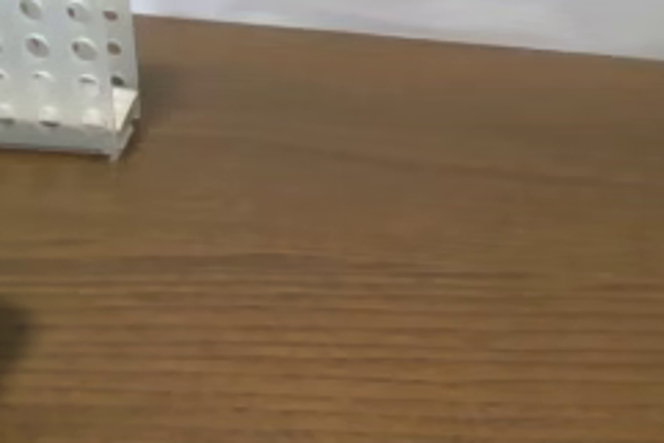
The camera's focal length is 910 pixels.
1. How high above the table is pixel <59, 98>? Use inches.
around 1.2 in
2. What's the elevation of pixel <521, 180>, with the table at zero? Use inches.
around 0.0 in
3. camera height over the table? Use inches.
around 9.8 in
